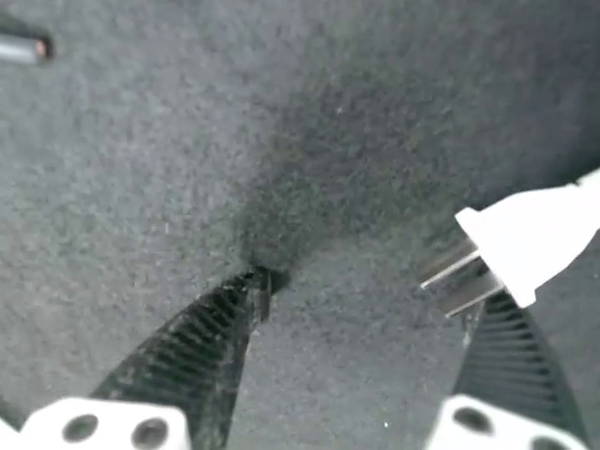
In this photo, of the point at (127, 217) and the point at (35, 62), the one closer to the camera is the point at (35, 62).
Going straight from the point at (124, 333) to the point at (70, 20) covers 9.4 centimeters.
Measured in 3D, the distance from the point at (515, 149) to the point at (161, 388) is 8.9 centimeters.
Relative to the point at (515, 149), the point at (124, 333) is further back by 4.3 centimeters.
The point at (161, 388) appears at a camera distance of 8.0 centimeters.
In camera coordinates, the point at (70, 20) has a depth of 8.4 centimeters.
